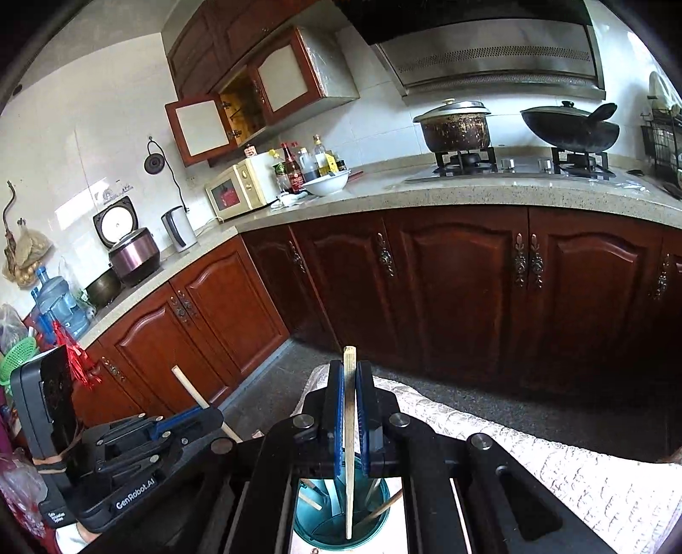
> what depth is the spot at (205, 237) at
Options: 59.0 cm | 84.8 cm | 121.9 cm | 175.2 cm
121.9 cm
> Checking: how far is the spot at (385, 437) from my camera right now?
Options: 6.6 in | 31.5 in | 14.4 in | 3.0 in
3.0 in
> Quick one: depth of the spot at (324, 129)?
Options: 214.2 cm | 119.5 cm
119.5 cm
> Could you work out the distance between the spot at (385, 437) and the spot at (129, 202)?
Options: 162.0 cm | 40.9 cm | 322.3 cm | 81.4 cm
162.0 cm
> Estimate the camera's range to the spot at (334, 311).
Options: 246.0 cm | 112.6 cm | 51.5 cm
112.6 cm
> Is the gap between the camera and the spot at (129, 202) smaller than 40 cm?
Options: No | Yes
No
